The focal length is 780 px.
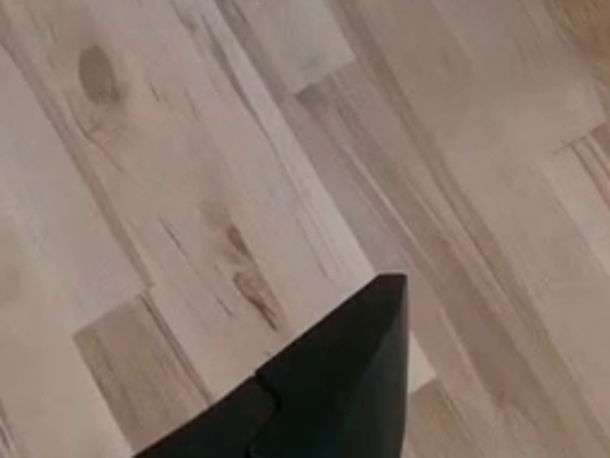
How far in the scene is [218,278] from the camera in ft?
1.214

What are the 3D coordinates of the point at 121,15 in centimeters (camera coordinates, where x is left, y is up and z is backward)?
(8.6, 10.4, -39.2)

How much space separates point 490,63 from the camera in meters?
0.351

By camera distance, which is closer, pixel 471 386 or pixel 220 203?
pixel 471 386

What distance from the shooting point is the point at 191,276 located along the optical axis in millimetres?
373

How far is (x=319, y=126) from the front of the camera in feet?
1.202

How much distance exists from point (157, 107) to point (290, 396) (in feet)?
1.071

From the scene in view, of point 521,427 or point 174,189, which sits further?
point 174,189

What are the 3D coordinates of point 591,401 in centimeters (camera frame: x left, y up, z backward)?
(-12.5, -7.5, -33.0)

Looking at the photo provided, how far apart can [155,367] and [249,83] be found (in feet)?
0.446

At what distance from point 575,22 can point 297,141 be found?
14.1 cm

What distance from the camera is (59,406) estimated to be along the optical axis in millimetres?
380

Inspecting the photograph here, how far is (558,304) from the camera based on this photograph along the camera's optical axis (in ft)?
1.103

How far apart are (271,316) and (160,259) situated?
0.191 ft

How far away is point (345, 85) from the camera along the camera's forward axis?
14.38 inches

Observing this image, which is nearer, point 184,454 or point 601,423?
point 184,454

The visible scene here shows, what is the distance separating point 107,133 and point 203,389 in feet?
0.417

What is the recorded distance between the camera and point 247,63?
1.235ft

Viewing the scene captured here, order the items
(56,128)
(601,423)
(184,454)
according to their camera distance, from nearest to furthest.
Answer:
(184,454) → (601,423) → (56,128)

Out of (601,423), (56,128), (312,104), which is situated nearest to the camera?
(601,423)

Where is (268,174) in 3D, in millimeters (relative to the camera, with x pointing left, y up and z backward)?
(15, 26, -369)

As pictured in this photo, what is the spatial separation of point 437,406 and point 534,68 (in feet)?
0.521

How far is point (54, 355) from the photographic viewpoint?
0.383 metres
